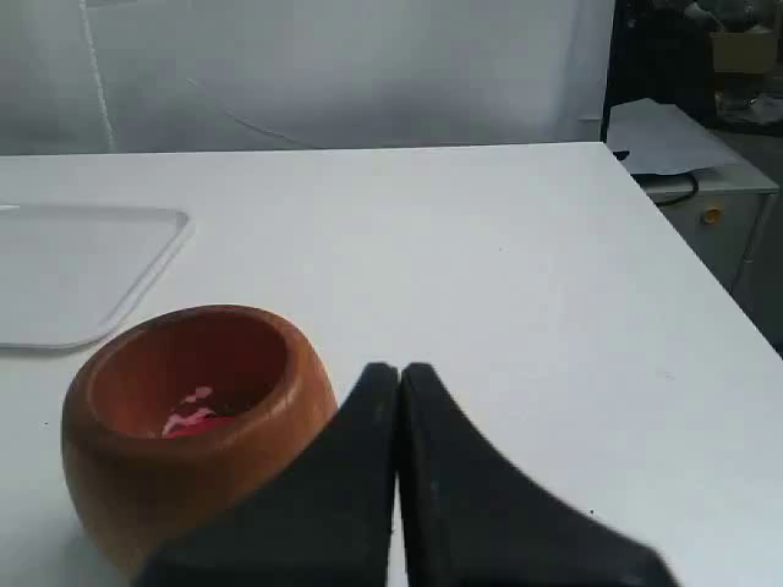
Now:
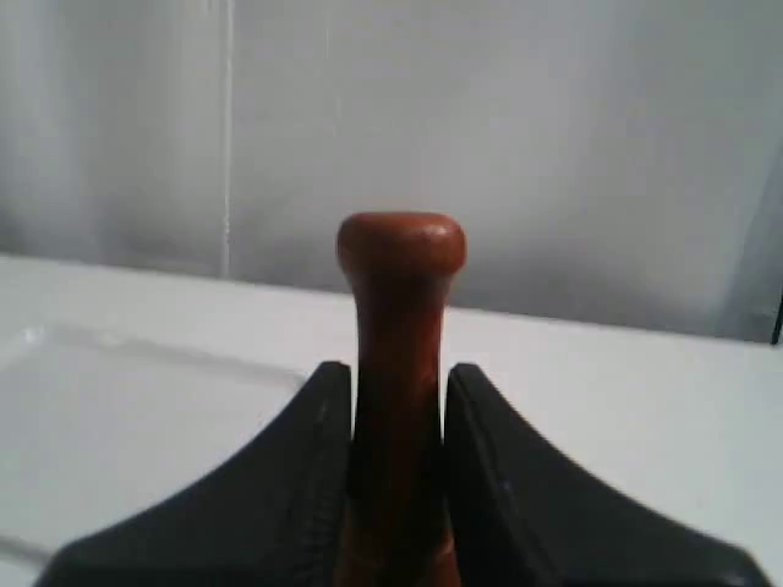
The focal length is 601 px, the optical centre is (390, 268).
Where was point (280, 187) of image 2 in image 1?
[145, 56]
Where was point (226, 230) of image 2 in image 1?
[103, 106]
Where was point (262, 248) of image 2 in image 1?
[142, 119]
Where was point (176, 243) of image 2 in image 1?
[58, 125]
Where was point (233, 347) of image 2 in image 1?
[123, 204]
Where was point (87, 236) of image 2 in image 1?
out of view
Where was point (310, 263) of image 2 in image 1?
[191, 128]
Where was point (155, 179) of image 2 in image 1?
[21, 63]
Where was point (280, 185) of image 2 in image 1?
[144, 54]
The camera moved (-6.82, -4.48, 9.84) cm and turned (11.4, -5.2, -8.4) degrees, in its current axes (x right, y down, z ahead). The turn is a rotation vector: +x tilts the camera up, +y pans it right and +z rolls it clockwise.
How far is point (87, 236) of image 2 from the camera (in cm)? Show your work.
Same point in image 1: out of view, so can't triangulate
Depth ~ 71.2 cm
